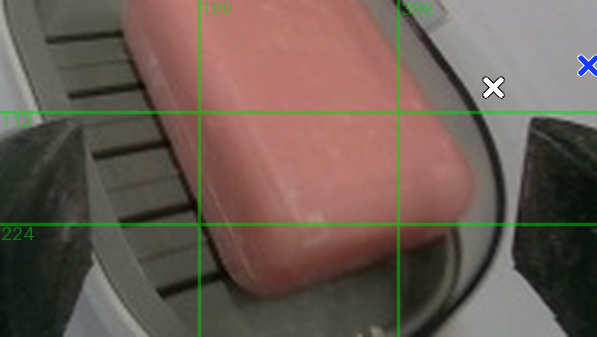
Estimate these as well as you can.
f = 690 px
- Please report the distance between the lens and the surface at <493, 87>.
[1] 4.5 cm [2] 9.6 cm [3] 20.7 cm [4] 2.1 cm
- 3
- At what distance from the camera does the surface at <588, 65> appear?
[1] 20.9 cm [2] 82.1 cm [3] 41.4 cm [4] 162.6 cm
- 1
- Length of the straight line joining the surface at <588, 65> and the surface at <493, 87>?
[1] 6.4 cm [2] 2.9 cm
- 2
